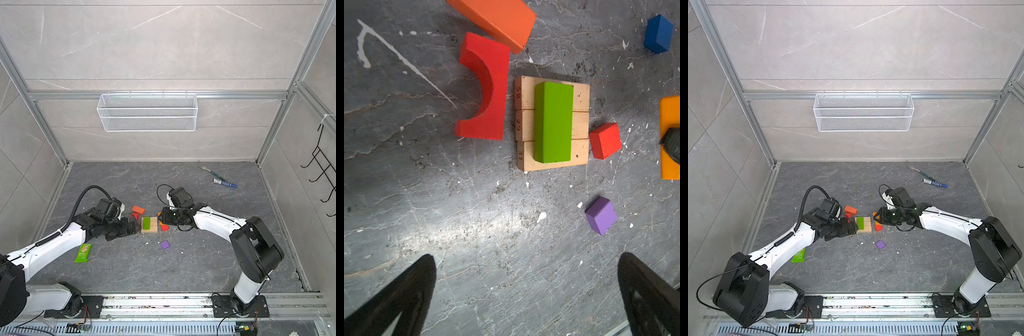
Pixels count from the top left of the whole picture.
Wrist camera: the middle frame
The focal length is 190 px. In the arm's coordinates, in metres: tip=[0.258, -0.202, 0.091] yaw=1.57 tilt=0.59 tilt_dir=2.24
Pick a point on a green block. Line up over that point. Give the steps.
Green block: at (552, 122)
Where the gripper would land: (482, 211)
Error right in the image ≈ 0.051 m
Error up in the image ≈ 0.072 m
Image right, in the arm's axes = (cos(yaw), sin(yaw)) = (cos(1.57), sin(1.57)) = (0.001, 1.000)
Image up, in the arm's axes = (-sin(yaw), cos(yaw)) = (-1.000, 0.001)
Move = error right × image right + error up × image up = 0.051 × (0.001, 1.000) + 0.072 × (-1.000, 0.001) = (-0.072, 0.051) m
Target = tip + move = (0.258, -0.202) + (-0.072, 0.051) = (0.186, -0.151) m
Length of the move = √((-0.072)² + 0.051²) = 0.088 m
Already lined up (within 0.02 m)? 0.088 ≥ 0.02, so no
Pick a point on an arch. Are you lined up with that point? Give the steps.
Arch: at (489, 87)
Where the gripper would land: (482, 211)
Error right in the image ≈ 0.001 m
Error up in the image ≈ 0.093 m
Image right, in the arm's axes = (cos(yaw), sin(yaw)) = (cos(1.57), sin(1.57)) = (0.001, 1.000)
Image up, in the arm's axes = (-sin(yaw), cos(yaw)) = (-1.000, 0.001)
Move = error right × image right + error up × image up = 0.001 × (0.001, 1.000) + 0.093 × (-1.000, 0.001) = (-0.093, 0.001) m
Target = tip + move = (0.258, -0.202) + (-0.093, 0.001) = (0.165, -0.201) m
Length of the move = √((-0.093)² + 0.001²) = 0.093 m
Lined up (within 0.02 m)? 0.093 ≥ 0.02, so no
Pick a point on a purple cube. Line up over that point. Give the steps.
Purple cube: at (601, 215)
Where the gripper would land: (482, 211)
Error right in the image ≈ 0.133 m
Error up in the image ≈ -0.024 m
Image right, in the arm's axes = (cos(yaw), sin(yaw)) = (cos(1.57), sin(1.57)) = (0.001, 1.000)
Image up, in the arm's axes = (-sin(yaw), cos(yaw)) = (-1.000, 0.001)
Move = error right × image right + error up × image up = 0.133 × (0.001, 1.000) + (-0.024) × (-1.000, 0.001) = (0.024, 0.133) m
Target = tip + move = (0.258, -0.202) + (0.024, 0.133) = (0.282, -0.069) m
Length of the move = √(0.024² + 0.133²) = 0.135 m
Already lined up (within 0.02 m)? 0.135 ≥ 0.02, so no
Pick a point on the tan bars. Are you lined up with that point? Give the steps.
Tan bars: at (580, 96)
Where the gripper would land: (482, 211)
Error right in the image ≈ 0.093 m
Error up in the image ≈ 0.096 m
Image right, in the arm's axes = (cos(yaw), sin(yaw)) = (cos(1.57), sin(1.57)) = (0.001, 1.000)
Image up, in the arm's axes = (-sin(yaw), cos(yaw)) = (-1.000, 0.001)
Move = error right × image right + error up × image up = 0.093 × (0.001, 1.000) + 0.096 × (-1.000, 0.001) = (-0.096, 0.093) m
Target = tip + move = (0.258, -0.202) + (-0.096, 0.093) = (0.162, -0.109) m
Length of the move = √((-0.096)² + 0.093²) = 0.134 m
Lined up (within 0.02 m)? 0.134 ≥ 0.02, so no
